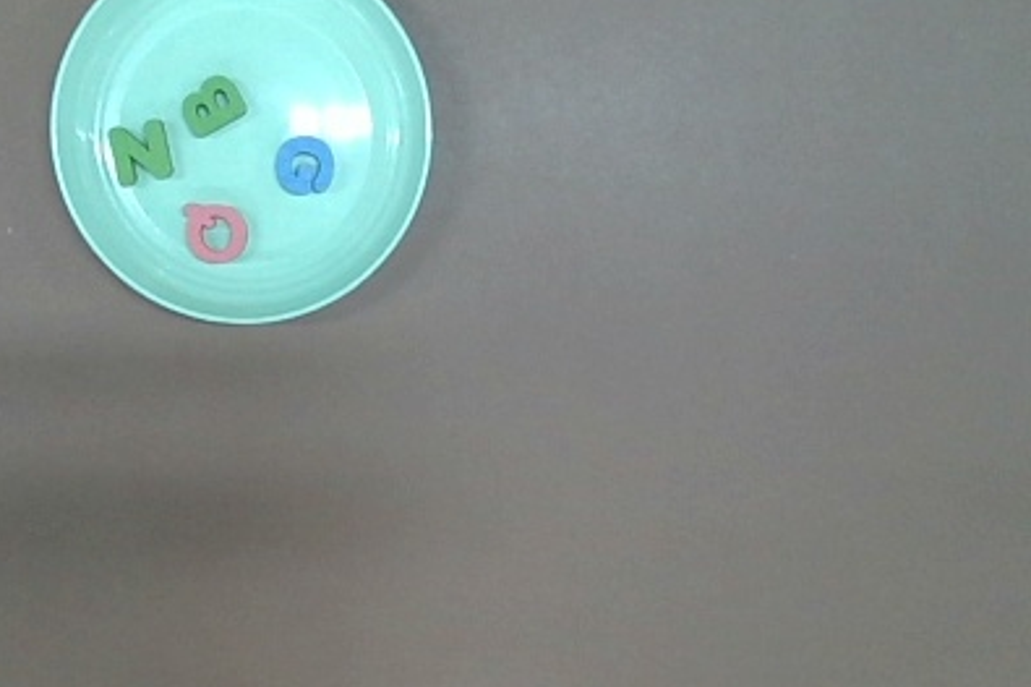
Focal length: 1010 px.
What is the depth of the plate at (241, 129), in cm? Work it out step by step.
True span ≈ 19.8 cm
Opposite edges: (50, 129), (431, 129)
Span in the image = 431 - 50 = 381 px
Depth = focal length × true span / span in the image = 1010 × 19.8 / 381 = 52.5 cm
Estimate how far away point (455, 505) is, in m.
0.577
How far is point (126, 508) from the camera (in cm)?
57.8
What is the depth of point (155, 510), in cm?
57.8
